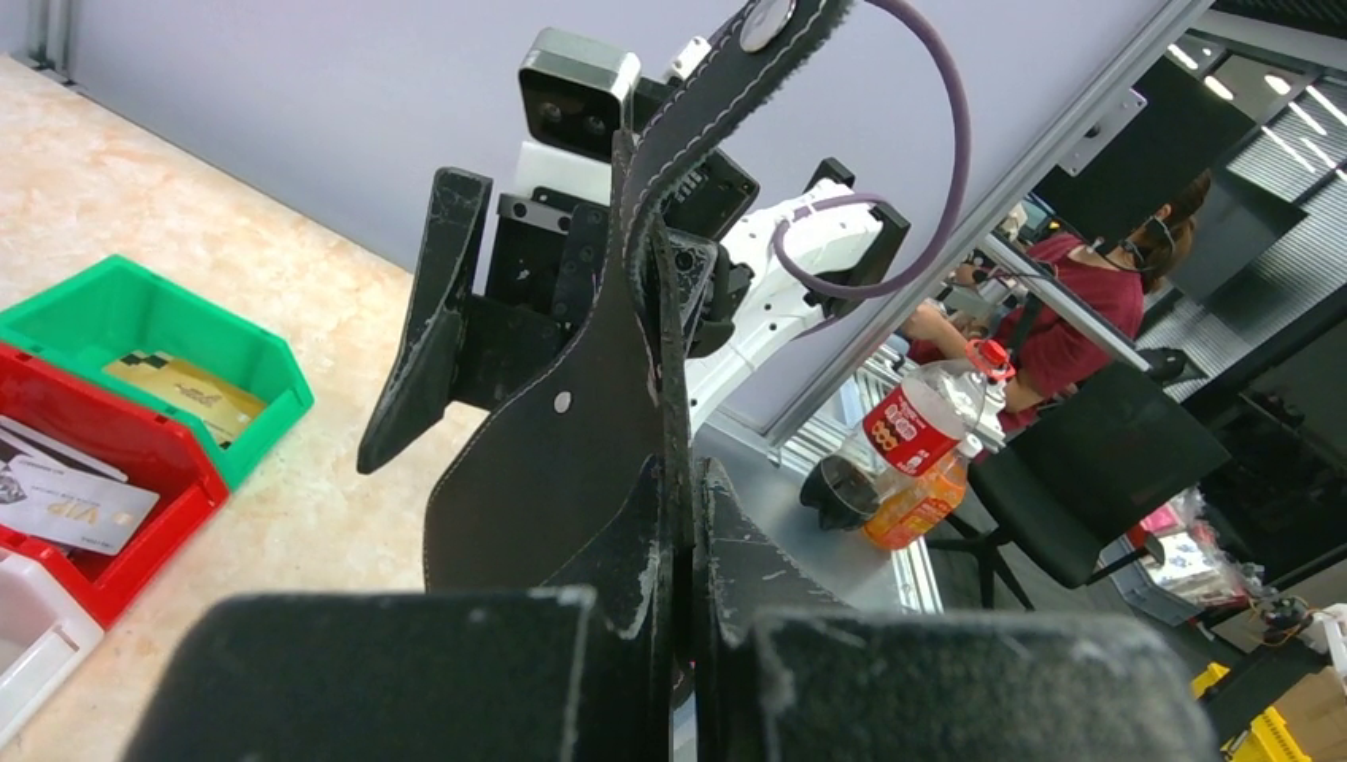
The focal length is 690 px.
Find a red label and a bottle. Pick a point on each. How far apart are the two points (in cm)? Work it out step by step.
Red label: pixel (904, 437), depth ≈ 84.7 cm
Bottle: pixel (947, 396), depth ≈ 84.8 cm
Difference across the image ≈ 7.4 cm
Depth difference = 84.8 - 84.7 = 0.1 cm
Straight-line distance = √(difference across the image² + depth difference²) = √(7.4² + 0.1²) = 7.4 cm
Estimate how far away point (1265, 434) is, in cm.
394.9
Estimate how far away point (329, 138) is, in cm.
83.7
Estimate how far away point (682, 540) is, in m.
0.099
